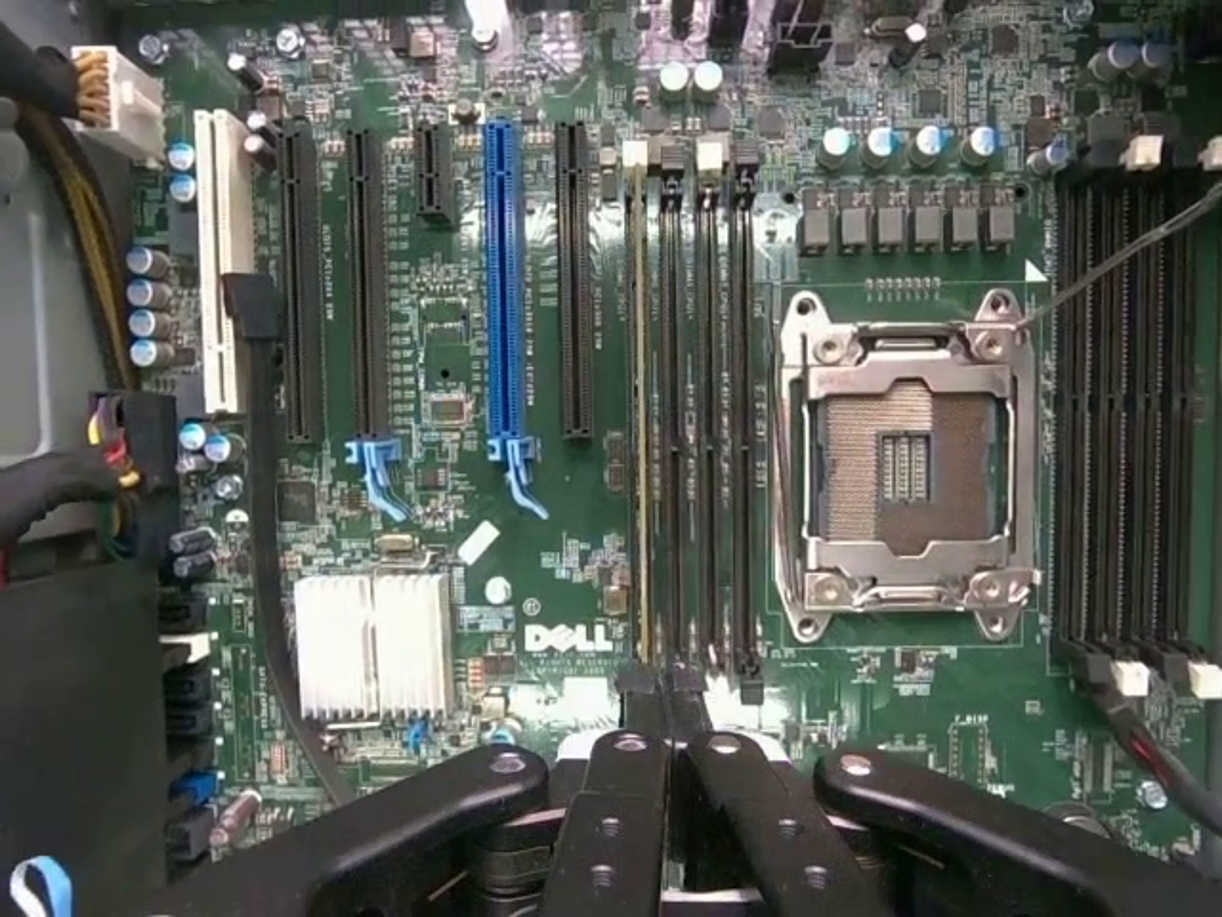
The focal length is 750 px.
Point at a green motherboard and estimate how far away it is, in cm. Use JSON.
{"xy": [694, 211], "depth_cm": 21.7}
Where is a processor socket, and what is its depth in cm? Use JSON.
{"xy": [905, 444], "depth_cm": 21.9}
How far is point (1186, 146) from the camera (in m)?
0.197
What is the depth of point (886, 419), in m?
0.218
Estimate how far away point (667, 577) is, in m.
0.223
